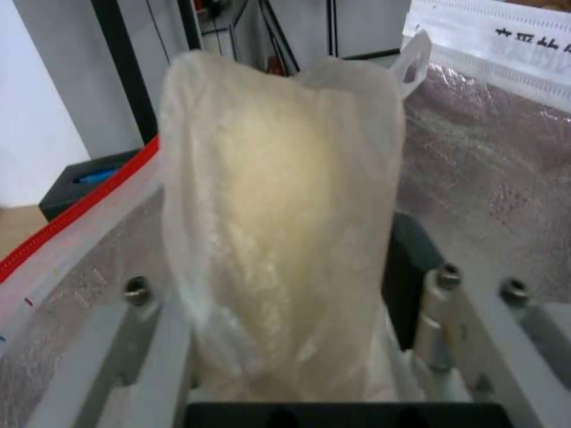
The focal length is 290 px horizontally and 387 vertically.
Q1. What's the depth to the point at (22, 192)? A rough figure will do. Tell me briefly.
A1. That's 0.80 m.

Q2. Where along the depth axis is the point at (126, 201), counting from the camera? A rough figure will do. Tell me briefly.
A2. The camera is 0.21 m from the point at (126, 201).

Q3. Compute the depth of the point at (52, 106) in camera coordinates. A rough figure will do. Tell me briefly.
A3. About 0.68 m.

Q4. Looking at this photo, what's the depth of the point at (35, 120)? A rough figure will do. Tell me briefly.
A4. Roughly 0.69 m from the viewpoint.

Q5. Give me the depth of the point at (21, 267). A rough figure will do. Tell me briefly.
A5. Depth: 0.17 m.

